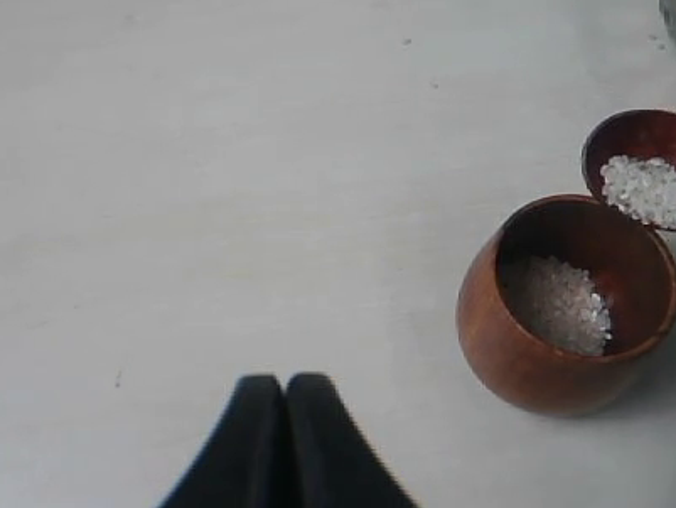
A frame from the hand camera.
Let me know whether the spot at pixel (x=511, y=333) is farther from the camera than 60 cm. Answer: no
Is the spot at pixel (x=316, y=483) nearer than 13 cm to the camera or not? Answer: yes
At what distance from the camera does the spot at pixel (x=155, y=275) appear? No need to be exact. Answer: approximately 39 cm
